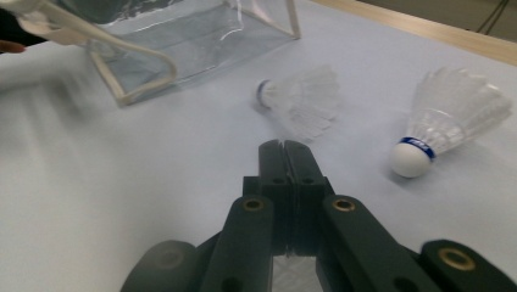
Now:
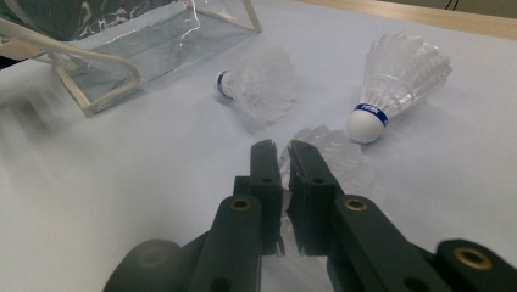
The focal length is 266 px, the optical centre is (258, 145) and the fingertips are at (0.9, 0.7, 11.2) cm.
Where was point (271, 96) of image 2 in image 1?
[310, 112]
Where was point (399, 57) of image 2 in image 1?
[456, 94]
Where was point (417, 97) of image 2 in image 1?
[469, 138]
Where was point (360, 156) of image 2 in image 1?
[401, 190]
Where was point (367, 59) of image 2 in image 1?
[418, 89]
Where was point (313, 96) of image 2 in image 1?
[354, 118]
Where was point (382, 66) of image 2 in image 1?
[436, 100]
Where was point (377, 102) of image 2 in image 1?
[426, 138]
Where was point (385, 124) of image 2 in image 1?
[432, 162]
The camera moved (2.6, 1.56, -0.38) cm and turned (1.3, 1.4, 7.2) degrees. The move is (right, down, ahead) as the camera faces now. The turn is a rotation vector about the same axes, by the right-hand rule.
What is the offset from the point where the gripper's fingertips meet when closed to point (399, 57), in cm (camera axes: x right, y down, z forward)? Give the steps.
In image 1: (456, 94)
Lens distortion: small
Corrected for the turn = (456, 94) rotated by (-1.3, -1.4, -7.2) degrees = (438, 78)
Parallax in x = 438 - 399 = 39 px
Pixels from centre = 438 - 258 = 180 px
Depth = (focal length * move right - pixels from centre * move ahead) / parallax = (266 * 2.6 - 180 * (-0.38)) / 39 = (691.6 - (-68.4)) / 39 = 760 / 39 = 19.5 cm
Right of the camera: about 10.5 cm
Down from the camera: about -6.5 cm
From the fingertips = (right, down, depth) - fingertips = (10.5, -6.5, 19.5) - (0.9, 0.7, 11.2) = (9.6, -7.2, 8.3) cm
Between the fingers? no
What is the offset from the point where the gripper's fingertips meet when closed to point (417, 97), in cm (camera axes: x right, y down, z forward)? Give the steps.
In image 1: (469, 138)
Lens distortion: small
Corrected for the turn = (469, 138) rotated by (-1.3, -1.4, -7.2) degrees = (456, 119)
Parallax in x = 456 - 417 = 39 px
Pixels from centre = 456 - 258 = 198 px
Depth = (focal length * move right - pixels from centre * move ahead) / parallax = (266 * 2.6 - 198 * (-0.38)) / 39 = (691.6 - (-75.24)) / 39 = 766.84 / 39 = 19.7 cm
Right of the camera = (x - centre x) * depth / focal length = (417 - 258) * 19.7 / 266 = 11.8 cm
Down from the camera = (y - centre y) * depth / focal length = (97 - 145) * 19.7 / 266 = -3.6 cm
From the fingertips = (right, down, depth) - fingertips = (11.8, -3.6, 19.7) - (0.9, 0.7, 11.2) = (10.9, -4.3, 8.5) cm
Between the fingers? no
